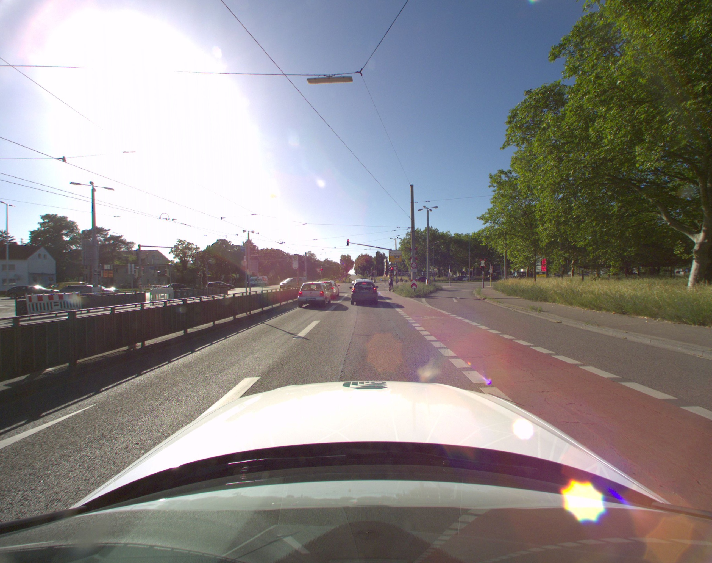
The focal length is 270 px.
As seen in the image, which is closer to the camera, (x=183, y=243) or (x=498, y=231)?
(x=498, y=231)

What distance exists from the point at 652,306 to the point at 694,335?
336 centimetres

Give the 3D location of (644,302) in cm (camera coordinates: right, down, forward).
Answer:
(976, 76, 916)

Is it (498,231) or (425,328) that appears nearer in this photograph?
(425,328)

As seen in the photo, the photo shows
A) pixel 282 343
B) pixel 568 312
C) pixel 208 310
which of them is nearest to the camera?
pixel 282 343

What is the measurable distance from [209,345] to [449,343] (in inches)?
228

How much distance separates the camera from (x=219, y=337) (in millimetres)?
7319

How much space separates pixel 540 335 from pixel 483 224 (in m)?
27.7

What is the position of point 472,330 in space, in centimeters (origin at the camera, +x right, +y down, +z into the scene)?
(332, 147, 795)

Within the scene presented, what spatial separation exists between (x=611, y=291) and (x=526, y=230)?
23.8 metres

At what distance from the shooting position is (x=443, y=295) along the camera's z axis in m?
24.3

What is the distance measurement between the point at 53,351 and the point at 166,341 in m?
2.24

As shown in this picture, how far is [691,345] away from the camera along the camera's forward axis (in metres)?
5.60

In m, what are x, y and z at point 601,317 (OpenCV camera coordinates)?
(8.35, 1.28, 9.25)

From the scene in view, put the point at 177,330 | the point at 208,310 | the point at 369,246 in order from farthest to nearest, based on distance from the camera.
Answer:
the point at 369,246
the point at 208,310
the point at 177,330

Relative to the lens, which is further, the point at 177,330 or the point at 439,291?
the point at 439,291

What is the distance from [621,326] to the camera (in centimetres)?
771

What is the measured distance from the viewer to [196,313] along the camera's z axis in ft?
26.3

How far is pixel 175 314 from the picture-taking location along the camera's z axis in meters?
7.09

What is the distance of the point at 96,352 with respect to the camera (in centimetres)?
498

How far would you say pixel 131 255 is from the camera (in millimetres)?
72769

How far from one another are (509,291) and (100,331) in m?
22.7

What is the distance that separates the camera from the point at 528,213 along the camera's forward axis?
98.1 ft
